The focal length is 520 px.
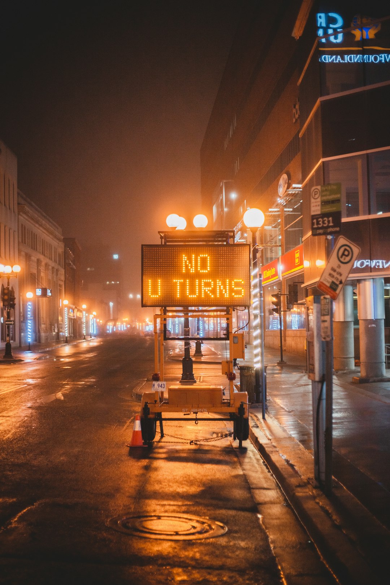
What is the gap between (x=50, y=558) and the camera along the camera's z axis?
4.34 m

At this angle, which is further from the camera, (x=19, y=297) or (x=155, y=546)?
(x=19, y=297)

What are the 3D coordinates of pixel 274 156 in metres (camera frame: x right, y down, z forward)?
(5.54, -9.48, 36.00)

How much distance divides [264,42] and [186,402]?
1550 inches

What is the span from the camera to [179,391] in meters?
8.80

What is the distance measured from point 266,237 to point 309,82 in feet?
67.7

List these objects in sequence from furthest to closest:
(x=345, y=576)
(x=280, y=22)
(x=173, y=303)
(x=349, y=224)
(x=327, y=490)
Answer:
(x=280, y=22), (x=349, y=224), (x=173, y=303), (x=327, y=490), (x=345, y=576)

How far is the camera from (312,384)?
645cm

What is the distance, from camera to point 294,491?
6031mm

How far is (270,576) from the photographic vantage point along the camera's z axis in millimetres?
4152

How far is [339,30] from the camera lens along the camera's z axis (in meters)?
18.0

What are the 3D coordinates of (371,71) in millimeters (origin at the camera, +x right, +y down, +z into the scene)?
(5823, -7301, 17094)

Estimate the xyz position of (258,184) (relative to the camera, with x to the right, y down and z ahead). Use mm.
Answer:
(5115, -8778, 42031)

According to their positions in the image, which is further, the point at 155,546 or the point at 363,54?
the point at 363,54

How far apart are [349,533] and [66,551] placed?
2553 mm

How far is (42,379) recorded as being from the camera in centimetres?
1994

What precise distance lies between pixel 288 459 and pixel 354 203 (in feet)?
40.4

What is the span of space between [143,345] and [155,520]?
4448cm

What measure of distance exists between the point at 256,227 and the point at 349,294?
8.80m

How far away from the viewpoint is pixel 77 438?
951 cm

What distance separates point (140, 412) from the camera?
12195mm

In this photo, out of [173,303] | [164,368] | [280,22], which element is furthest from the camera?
[280,22]

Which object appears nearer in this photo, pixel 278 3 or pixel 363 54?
pixel 363 54
